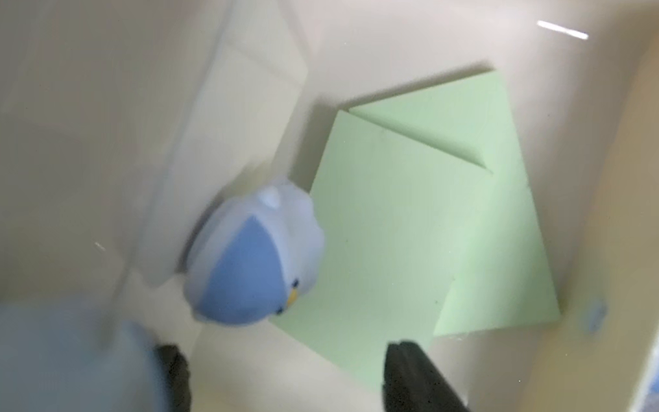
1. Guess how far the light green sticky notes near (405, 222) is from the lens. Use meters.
That's 0.150 meters.
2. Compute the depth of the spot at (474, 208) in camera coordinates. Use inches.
About 5.8 inches from the camera.
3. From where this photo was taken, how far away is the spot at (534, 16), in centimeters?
Approximately 15.0 centimeters.
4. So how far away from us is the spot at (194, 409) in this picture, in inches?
It's about 6.6 inches away.
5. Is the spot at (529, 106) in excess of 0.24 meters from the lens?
Nope
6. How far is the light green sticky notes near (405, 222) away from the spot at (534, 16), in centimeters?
I get 7.9 centimeters.
